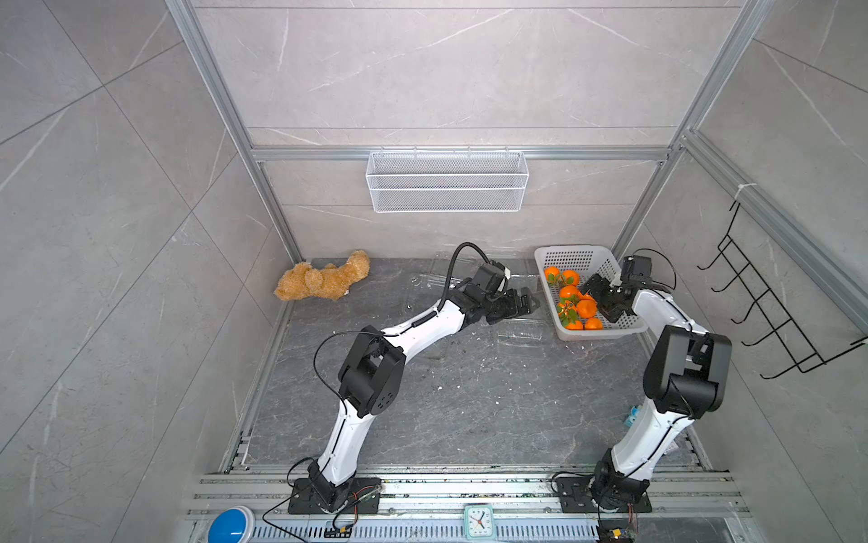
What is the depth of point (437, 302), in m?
0.67
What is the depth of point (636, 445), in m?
0.60
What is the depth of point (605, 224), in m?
1.15
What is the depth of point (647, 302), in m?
0.67
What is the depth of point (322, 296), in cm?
106.9
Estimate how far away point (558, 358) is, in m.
0.98
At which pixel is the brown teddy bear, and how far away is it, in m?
(304, 279), 0.988 m
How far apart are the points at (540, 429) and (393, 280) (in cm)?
66.3
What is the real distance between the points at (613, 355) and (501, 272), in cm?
52.3
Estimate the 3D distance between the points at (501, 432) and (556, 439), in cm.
14.1
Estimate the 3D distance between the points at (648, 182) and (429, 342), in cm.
89.0
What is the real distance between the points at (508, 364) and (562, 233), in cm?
52.7
